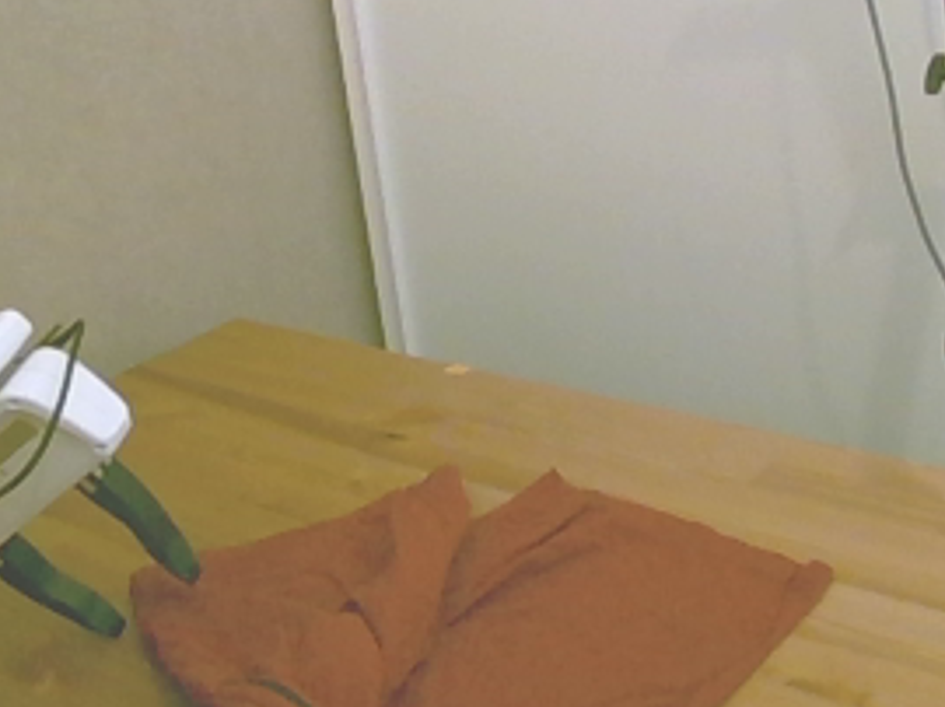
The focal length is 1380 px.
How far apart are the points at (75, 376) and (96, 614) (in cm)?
18.7
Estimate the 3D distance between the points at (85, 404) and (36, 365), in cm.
3.7
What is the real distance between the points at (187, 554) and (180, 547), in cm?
0.7
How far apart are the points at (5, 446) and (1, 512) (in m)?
0.053
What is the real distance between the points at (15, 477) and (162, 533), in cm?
9.6
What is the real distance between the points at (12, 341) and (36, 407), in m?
0.045
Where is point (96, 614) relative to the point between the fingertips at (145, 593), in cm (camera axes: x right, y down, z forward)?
-3.5, 1.8, 1.3
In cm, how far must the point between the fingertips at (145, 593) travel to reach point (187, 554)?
4.8
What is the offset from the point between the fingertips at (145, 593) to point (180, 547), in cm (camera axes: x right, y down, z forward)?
2.7, -3.6, -2.3
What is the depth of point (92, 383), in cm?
82.5
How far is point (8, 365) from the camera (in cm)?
81.3
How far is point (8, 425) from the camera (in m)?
0.822
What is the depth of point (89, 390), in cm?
82.0
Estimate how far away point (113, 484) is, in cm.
84.3
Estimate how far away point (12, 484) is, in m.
0.842
